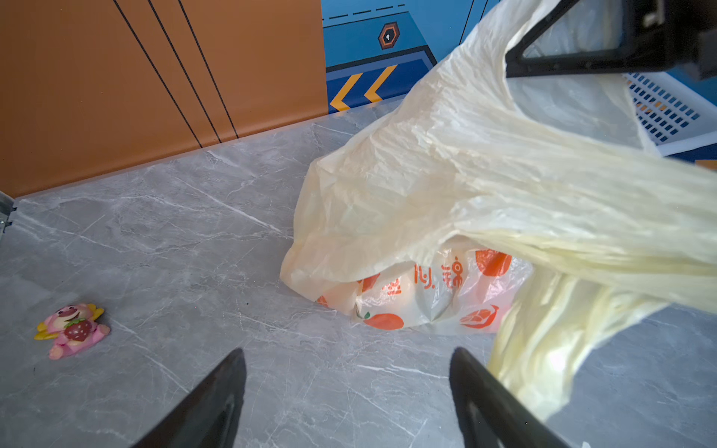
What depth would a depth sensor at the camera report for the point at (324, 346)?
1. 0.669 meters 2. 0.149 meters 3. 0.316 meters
3

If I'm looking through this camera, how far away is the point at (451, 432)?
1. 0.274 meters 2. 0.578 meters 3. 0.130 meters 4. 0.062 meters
1

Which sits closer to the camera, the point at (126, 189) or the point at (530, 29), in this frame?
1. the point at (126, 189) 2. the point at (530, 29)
2

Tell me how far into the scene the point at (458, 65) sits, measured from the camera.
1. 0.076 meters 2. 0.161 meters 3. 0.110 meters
2

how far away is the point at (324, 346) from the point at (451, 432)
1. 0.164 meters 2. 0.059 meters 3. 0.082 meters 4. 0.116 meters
1

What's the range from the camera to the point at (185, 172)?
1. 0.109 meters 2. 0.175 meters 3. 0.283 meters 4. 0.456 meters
4

